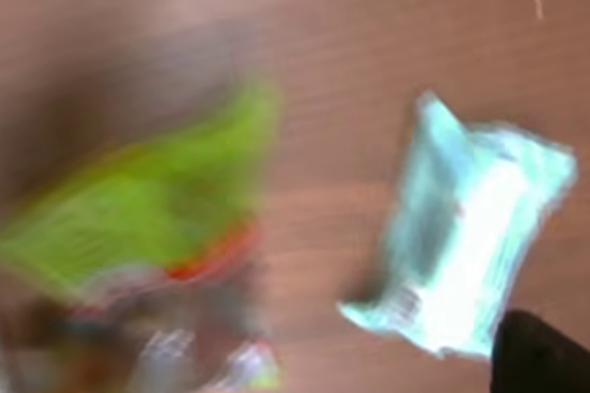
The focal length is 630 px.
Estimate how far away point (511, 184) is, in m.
0.31
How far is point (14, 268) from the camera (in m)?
0.31
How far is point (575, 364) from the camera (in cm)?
7.5
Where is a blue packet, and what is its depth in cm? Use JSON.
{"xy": [486, 175], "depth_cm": 30.5}
